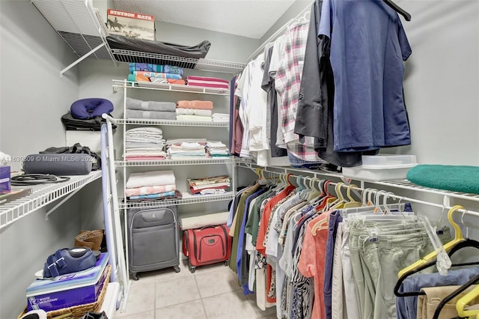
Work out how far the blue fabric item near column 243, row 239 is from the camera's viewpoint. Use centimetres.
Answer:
165 centimetres
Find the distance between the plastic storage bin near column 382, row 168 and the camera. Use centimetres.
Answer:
104 centimetres
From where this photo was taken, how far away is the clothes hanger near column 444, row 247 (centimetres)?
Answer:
86 centimetres
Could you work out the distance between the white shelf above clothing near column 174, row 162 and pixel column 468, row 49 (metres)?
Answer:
1.85 metres
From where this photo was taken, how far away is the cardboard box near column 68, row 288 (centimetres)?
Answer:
117 centimetres
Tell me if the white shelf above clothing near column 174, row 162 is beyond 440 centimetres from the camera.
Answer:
no
